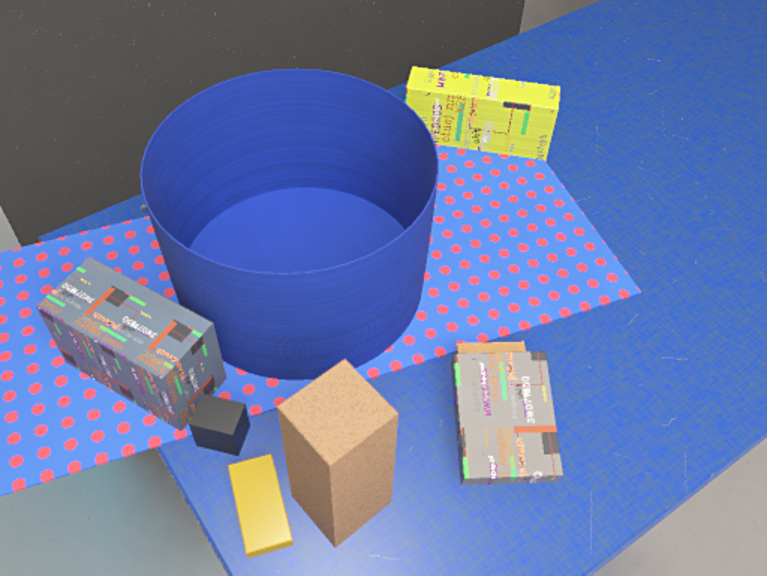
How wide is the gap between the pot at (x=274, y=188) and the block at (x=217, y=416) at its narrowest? 43 mm
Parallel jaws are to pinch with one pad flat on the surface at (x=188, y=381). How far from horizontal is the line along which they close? 0°
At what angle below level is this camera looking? 52°
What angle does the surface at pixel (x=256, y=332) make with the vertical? 2°
